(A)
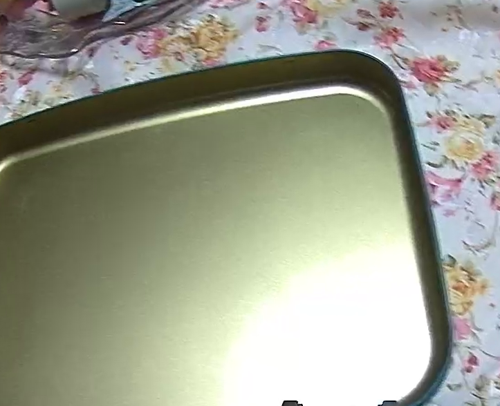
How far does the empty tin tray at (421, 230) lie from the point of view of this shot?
About 25.9 centimetres.
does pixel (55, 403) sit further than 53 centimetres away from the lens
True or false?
False
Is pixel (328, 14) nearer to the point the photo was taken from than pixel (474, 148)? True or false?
False
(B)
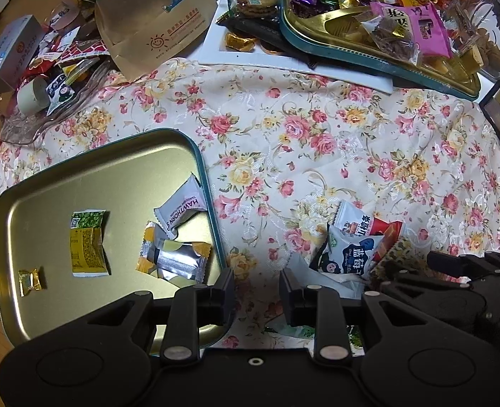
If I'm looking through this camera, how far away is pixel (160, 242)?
It's about 23.3 centimetres away.
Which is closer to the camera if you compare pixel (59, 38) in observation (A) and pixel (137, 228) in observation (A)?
Going with pixel (137, 228) in observation (A).
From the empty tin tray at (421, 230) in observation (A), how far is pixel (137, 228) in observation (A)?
Somewhere around 16.2 centimetres.
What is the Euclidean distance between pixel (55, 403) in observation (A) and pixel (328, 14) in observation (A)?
Just about 29.1 centimetres.
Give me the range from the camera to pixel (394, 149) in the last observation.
I'd say 26.0 centimetres.
